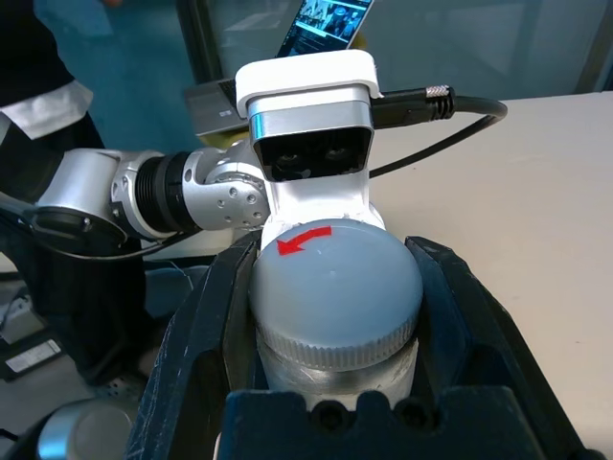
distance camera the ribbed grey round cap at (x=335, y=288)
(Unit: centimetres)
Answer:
Around 10.0 cm
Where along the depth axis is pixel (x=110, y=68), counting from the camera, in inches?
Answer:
Around 37.4 in
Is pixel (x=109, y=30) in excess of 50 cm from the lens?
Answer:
Yes
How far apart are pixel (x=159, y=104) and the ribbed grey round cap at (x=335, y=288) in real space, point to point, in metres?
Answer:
Around 1.034 m
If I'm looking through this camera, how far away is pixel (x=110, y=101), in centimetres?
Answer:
Around 100.2 cm
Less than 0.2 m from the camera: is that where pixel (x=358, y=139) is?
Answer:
Yes
